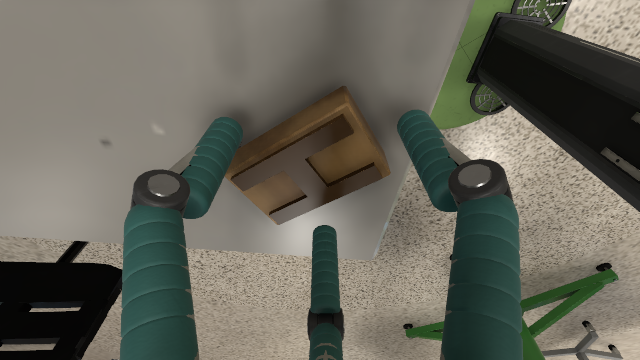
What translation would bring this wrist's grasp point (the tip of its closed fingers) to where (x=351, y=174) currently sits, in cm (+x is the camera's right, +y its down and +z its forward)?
(1.4, -0.2, 0.3)

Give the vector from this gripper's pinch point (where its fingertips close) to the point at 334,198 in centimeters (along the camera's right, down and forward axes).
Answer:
(0.7, 1.0, 1.1)

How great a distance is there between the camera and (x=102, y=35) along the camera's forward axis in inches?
4.54

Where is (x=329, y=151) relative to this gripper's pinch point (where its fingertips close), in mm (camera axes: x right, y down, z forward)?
(4, -12, -3)

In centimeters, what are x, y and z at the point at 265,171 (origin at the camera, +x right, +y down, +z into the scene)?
(-2.5, -0.4, 13.0)

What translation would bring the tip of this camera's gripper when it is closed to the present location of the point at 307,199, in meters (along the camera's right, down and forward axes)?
(-0.007, 0.011, 0.012)

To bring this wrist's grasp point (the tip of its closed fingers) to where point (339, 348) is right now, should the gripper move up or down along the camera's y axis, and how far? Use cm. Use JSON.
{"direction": "down", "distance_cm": 7.0}

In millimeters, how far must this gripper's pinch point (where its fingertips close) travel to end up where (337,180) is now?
10

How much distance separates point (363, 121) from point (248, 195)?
6.8cm

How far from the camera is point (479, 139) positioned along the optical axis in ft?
3.92

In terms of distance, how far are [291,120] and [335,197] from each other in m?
0.04

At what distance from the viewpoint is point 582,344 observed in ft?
7.56

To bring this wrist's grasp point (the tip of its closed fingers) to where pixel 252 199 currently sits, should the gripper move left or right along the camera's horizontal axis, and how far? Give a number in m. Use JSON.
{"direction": "left", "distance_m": 0.036}

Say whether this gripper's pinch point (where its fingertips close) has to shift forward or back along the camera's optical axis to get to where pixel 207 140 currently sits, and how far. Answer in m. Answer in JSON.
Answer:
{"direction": "back", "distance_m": 0.028}

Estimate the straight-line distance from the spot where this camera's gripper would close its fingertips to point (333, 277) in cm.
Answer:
4.9

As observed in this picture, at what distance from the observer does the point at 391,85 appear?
12.8 cm

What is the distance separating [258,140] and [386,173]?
0.214 feet

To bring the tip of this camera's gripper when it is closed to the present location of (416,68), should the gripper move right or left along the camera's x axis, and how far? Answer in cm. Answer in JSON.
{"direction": "right", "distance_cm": 4.2}

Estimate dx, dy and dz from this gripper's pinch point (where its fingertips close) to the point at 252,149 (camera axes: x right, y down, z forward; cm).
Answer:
(-3.4, -1.4, 0.6)

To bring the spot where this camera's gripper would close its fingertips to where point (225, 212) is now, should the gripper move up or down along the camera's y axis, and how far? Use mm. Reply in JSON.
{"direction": "down", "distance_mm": 22}
